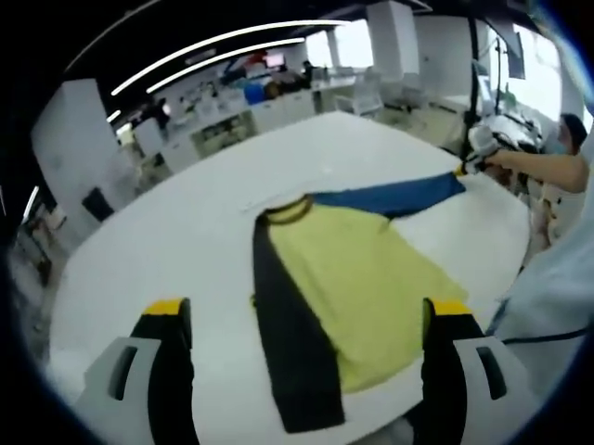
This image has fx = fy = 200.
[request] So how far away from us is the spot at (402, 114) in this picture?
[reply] I'd estimate 123.7 inches.
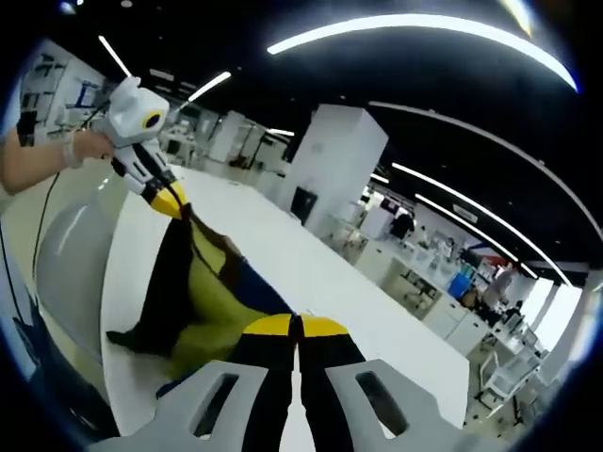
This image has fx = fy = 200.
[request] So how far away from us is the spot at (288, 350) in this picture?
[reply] I'd estimate 2.9 inches.
